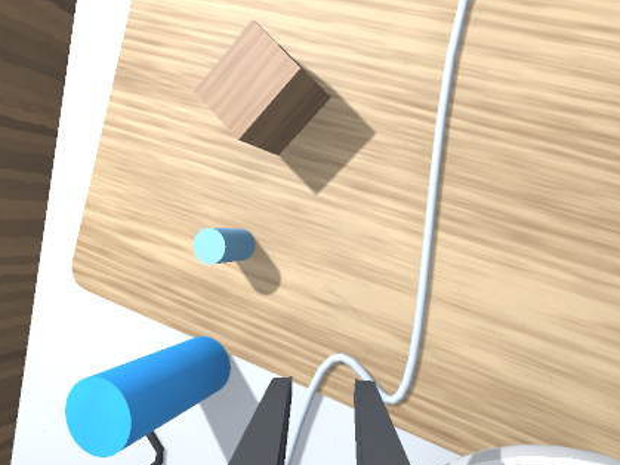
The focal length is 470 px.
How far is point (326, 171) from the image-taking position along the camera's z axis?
0.23 meters

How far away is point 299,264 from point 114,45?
0.17 m

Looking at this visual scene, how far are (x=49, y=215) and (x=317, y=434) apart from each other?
208mm

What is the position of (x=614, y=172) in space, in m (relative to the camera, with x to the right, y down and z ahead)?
(0.126, -0.024, 0.189)

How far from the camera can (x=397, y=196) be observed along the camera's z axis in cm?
21.9

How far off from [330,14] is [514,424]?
0.21 metres

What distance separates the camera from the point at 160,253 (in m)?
0.26

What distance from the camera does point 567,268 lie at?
0.20 m

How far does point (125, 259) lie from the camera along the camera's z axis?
0.27m

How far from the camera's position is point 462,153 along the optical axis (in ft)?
0.69

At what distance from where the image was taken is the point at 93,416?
0.18 metres

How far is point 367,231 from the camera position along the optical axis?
0.22m

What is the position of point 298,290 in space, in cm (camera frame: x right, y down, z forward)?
(-0.6, 3.0, 23.6)
